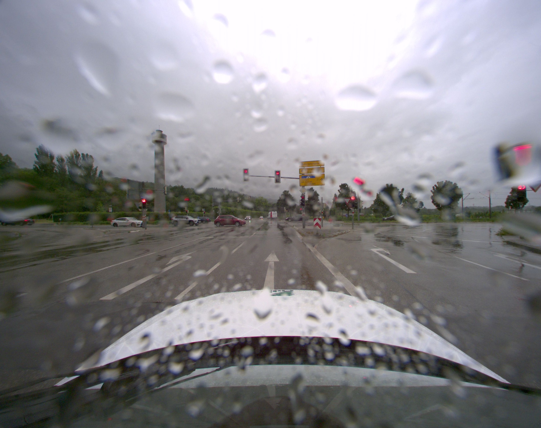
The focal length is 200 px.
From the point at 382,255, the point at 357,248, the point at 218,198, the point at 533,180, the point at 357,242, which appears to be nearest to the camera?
the point at 382,255

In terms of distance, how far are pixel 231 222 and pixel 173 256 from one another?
66.5 feet

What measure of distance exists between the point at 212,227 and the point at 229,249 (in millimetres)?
17190

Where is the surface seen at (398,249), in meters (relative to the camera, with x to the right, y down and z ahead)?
(5.39, 1.56, 8.80)

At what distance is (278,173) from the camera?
2124 cm

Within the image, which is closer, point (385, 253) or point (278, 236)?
point (385, 253)

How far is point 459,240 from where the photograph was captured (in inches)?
489

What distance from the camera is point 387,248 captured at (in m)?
8.84

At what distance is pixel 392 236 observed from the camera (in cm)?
1363

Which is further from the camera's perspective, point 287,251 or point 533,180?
point 533,180

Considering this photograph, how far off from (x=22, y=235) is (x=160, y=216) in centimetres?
3758

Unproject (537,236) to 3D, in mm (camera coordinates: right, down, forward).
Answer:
(16843, 1514, 12936)

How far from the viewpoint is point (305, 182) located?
21140mm

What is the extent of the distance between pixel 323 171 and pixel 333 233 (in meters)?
9.04

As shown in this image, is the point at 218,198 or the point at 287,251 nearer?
the point at 287,251

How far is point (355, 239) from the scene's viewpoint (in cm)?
1264

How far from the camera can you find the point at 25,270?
6.01 metres

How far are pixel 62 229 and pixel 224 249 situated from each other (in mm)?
30584

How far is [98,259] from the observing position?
24.1 ft

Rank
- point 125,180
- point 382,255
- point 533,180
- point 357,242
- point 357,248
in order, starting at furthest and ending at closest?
point 125,180
point 533,180
point 357,242
point 357,248
point 382,255

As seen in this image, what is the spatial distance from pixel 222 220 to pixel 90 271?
22.1m

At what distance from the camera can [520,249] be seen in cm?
922

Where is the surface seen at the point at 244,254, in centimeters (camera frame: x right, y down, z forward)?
(-112, 156, 772)
